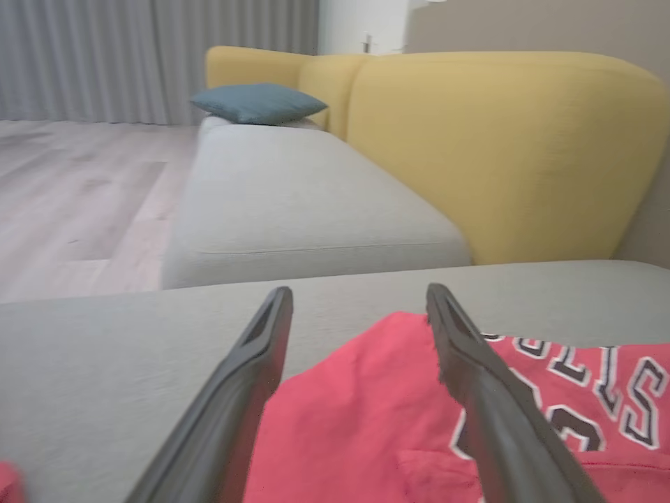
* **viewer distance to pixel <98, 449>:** 21cm
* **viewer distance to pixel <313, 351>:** 29cm
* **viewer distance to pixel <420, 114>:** 92cm
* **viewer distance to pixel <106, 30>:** 291cm
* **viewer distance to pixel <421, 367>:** 22cm
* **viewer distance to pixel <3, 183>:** 164cm
